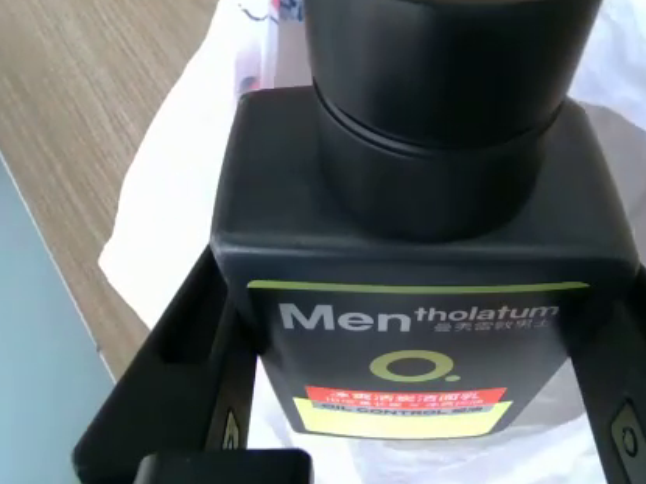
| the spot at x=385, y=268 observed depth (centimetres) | 7.8 |
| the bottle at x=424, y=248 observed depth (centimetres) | 7.7 |
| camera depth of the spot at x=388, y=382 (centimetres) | 11.2 |
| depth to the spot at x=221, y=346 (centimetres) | 8.6 |
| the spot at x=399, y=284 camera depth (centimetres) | 8.1 |
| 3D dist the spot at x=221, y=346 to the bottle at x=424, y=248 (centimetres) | 3.7 |
